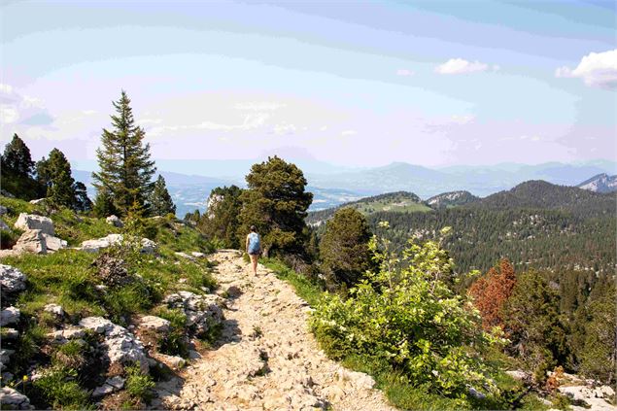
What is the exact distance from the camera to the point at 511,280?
227 ft

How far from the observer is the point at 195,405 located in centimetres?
919

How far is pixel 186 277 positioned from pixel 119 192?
1368 inches

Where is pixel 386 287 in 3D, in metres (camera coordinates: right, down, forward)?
(2.64, 2.77, 12.66)

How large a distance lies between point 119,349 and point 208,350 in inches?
137

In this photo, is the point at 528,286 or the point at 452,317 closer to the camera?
the point at 452,317

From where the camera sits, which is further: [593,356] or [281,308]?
[593,356]

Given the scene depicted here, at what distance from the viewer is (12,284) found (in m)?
9.49

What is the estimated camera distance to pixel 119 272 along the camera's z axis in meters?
12.5

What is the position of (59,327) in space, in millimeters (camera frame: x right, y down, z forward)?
(-6054, 2980, 9070)

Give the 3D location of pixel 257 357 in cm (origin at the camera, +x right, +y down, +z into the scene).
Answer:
(-167, 492, 1209)

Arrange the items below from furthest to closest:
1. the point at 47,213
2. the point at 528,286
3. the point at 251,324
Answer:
the point at 528,286 > the point at 47,213 > the point at 251,324

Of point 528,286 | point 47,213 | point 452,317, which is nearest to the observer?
point 452,317

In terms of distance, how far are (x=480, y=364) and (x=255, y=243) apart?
13.5 metres

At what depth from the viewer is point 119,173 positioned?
45.9 m

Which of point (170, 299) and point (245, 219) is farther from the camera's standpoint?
point (245, 219)

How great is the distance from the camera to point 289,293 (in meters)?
18.6

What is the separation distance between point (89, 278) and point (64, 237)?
22.4ft

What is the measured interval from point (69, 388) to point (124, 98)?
47.4 metres

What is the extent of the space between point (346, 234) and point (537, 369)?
85.7ft

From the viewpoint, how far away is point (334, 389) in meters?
11.1

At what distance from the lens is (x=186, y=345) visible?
38.3 feet

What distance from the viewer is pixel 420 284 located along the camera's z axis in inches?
445
